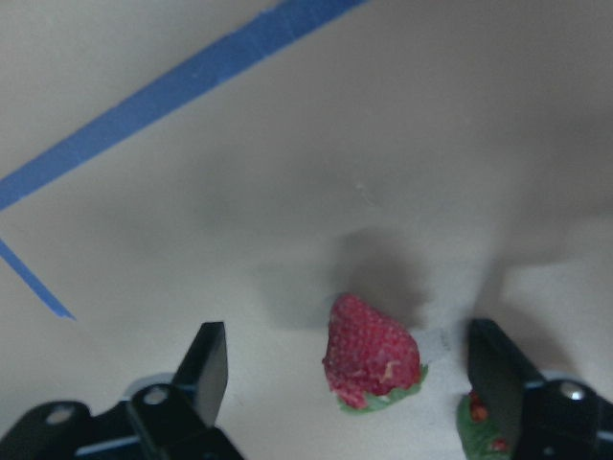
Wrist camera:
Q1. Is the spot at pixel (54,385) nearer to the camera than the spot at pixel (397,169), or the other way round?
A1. Of the two, the spot at pixel (397,169) and the spot at pixel (54,385), the one nearest the camera is the spot at pixel (397,169).

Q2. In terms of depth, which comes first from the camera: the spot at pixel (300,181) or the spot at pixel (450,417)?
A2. Between the spot at pixel (450,417) and the spot at pixel (300,181), the nearer to the camera turns out to be the spot at pixel (300,181).

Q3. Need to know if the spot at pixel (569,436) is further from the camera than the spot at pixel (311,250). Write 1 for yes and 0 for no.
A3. 0

